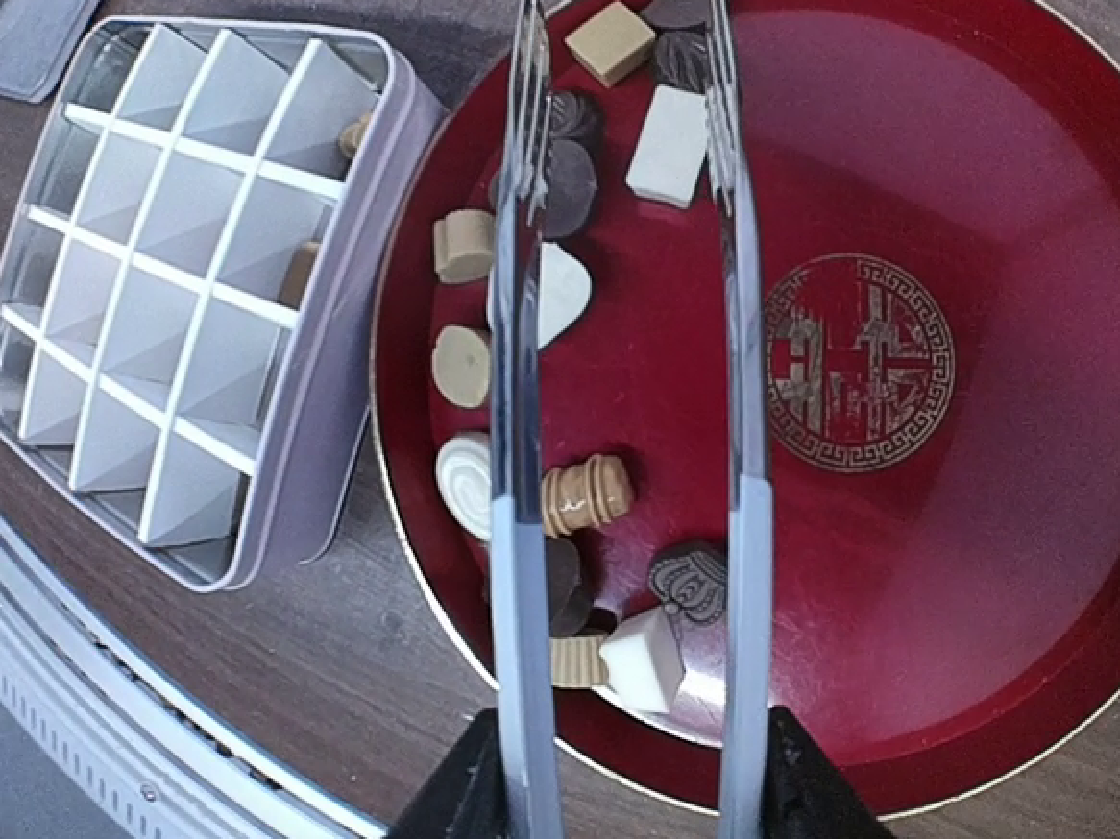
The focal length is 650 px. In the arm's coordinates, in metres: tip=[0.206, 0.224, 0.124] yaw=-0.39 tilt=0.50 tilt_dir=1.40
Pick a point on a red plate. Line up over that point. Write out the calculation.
Red plate: at (996, 288)
Going straight down, the gripper lands at: (671, 593)
Offset right in the image ≈ 0.112 m
Offset up in the image ≈ 0.094 m
Image right, in the arm's axes = (cos(yaw), sin(yaw)) = (cos(-0.39), sin(-0.39)) = (0.925, -0.380)
Image up, in the arm's axes = (-sin(yaw), cos(yaw)) = (0.380, 0.925)
Move = offset right * image right + offset up * image up = 0.112 * (0.925, -0.380) + 0.094 * (0.380, 0.925) = (0.139, 0.044) m
Goal = tip + move = (0.206, 0.224) + (0.139, 0.044) = (0.345, 0.268) m
Length of the move = sqrt(0.139^2 + 0.044^2) = 0.146 m
Lined up already (within 0.02 m)? 0.146 >= 0.02, so no
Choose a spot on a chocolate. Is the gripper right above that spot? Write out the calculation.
Chocolate: at (688, 571)
Going straight down, the gripper lands at: (671, 593)
Offset right in the image ≈ 0.006 m
Offset up in the image ≈ 0.007 m
Image right, in the arm's axes = (cos(yaw), sin(yaw)) = (cos(-0.39), sin(-0.39)) = (0.925, -0.380)
Image up, in the arm's axes = (-sin(yaw), cos(yaw)) = (0.380, 0.925)
Move = offset right * image right + offset up * image up = 0.006 * (0.925, -0.380) + 0.007 * (0.380, 0.925) = (0.008, 0.004) m
Goal = tip + move = (0.206, 0.224) + (0.008, 0.004) = (0.214, 0.228) m
Length of the move = sqrt(0.008^2 + 0.004^2) = 0.009 m
Lined up (within 0.02 m)? 0.009 < 0.02, so yes
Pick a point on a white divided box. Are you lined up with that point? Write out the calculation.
White divided box: at (189, 407)
Going straight down, the gripper lands at: (671, 593)
Offset right in the image ≈ -0.152 m
Offset up in the image ≈ 0.056 m
Image right, in the arm's axes = (cos(yaw), sin(yaw)) = (cos(-0.39), sin(-0.39)) = (0.925, -0.380)
Image up, in the arm's axes = (-sin(yaw), cos(yaw)) = (0.380, 0.925)
Move = offset right * image right + offset up * image up = -0.152 * (0.925, -0.380) + 0.056 * (0.380, 0.925) = (-0.119, 0.110) m
Goal = tip + move = (0.206, 0.224) + (-0.119, 0.110) = (0.087, 0.334) m
Length of the move = sqrt((-0.119)^2 + 0.110^2) = 0.162 m
Lined up (within 0.02 m)? 0.162 >= 0.02, so no
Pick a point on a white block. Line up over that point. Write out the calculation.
White block: at (673, 144)
Going straight down, the gripper lands at: (671, 593)
Offset right in the image ≈ 0.004 m
Offset up in the image ≈ 0.137 m
Image right, in the arm's axes = (cos(yaw), sin(yaw)) = (cos(-0.39), sin(-0.39)) = (0.925, -0.380)
Image up, in the arm's axes = (-sin(yaw), cos(yaw)) = (0.380, 0.925)
Move = offset right * image right + offset up * image up = 0.004 * (0.925, -0.380) + 0.137 * (0.380, 0.925) = (0.056, 0.125) m
Goal = tip + move = (0.206, 0.224) + (0.056, 0.125) = (0.262, 0.349) m
Length of the move = sqrt(0.056^2 + 0.125^2) = 0.137 m
Lined up already (within 0.02 m)? 0.137 >= 0.02, so no
